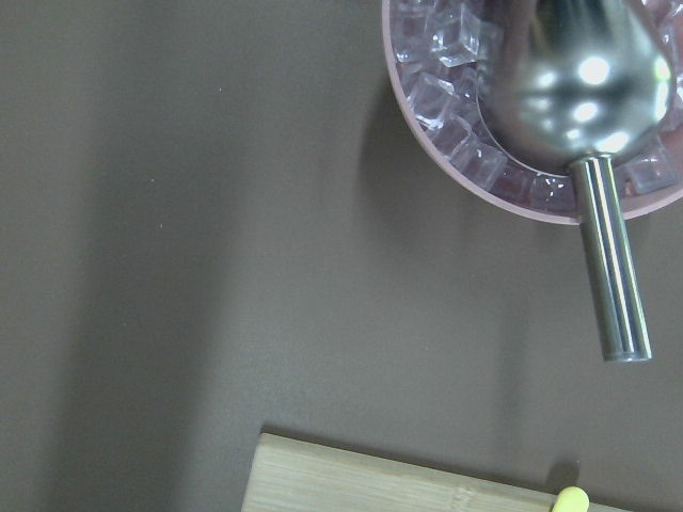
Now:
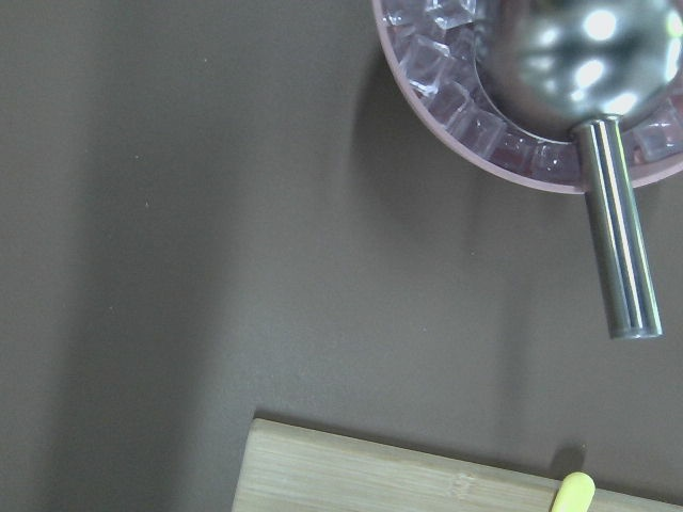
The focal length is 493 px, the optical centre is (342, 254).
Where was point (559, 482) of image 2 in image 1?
[555, 497]
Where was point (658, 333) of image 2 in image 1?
[648, 357]
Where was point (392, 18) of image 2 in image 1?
[399, 55]
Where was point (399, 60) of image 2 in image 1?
[406, 95]
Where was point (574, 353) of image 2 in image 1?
[569, 372]
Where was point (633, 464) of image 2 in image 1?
[625, 479]
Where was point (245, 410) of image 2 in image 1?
[253, 424]
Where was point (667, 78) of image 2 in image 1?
[657, 118]
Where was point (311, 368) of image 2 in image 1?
[317, 384]
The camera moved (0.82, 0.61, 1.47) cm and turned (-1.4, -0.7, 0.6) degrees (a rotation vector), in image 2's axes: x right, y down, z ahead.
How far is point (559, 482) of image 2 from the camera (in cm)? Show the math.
Same point in image 1: (555, 497)
Lens distortion: small
With the camera's turn undone = (555, 497) rotated by (1.4, 0.7, -0.6) degrees = (562, 481)
Disparity in x = 562 - 559 = 3 px, too small to triangulate
Depth by eye ≈ 33.6 cm
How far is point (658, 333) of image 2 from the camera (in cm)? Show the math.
Same point in image 1: (648, 357)
Lens distortion: small
With the camera's turn undone = (648, 357) rotated by (1.4, 0.7, -0.6) degrees = (656, 342)
Disparity in y = 342 - 333 = 9 px, too small to triangulate
Depth by eye ≈ 19.8 cm
